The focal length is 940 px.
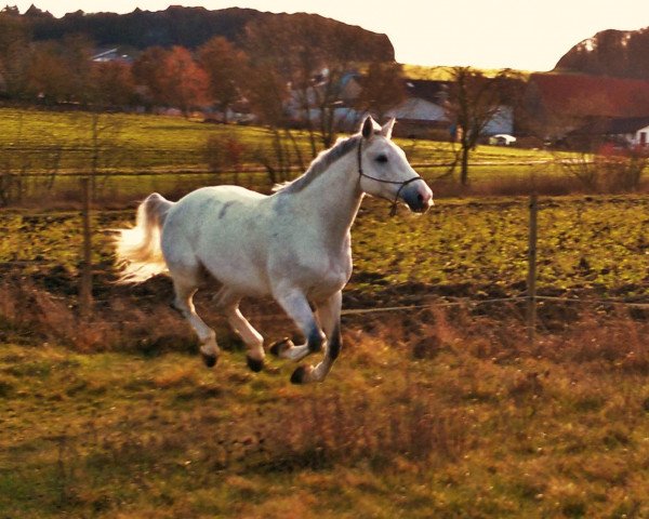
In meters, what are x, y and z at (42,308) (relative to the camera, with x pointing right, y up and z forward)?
(-2.75, -0.48, 9.12)

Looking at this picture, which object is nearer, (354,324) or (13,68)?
(354,324)

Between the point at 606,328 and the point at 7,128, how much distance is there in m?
19.9

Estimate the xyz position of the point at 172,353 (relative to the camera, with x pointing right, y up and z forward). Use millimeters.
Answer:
(-1417, -872, 8719)

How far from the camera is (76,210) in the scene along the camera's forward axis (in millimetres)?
17859

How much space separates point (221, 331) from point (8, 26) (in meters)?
18.4

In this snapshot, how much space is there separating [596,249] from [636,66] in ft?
180

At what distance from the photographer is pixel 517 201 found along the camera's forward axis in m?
22.0

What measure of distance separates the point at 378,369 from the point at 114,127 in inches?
623

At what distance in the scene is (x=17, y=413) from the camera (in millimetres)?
6707

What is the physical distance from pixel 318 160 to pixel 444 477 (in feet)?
8.19

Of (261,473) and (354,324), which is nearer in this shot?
(261,473)

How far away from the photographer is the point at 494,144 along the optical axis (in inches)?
1762

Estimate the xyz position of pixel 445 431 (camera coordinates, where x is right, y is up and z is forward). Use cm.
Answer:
(74, -106, 577)

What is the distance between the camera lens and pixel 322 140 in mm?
22766

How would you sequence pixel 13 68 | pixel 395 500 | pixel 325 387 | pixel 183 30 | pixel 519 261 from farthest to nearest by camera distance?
pixel 183 30 → pixel 13 68 → pixel 519 261 → pixel 325 387 → pixel 395 500

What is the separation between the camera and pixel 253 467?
5480mm

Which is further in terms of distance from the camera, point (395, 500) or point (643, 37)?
point (643, 37)

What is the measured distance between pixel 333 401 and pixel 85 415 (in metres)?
1.79

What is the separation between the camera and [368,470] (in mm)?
5352

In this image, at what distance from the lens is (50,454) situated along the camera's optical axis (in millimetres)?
5746

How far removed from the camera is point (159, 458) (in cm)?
560

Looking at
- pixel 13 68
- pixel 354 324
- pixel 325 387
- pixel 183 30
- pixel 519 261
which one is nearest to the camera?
pixel 325 387
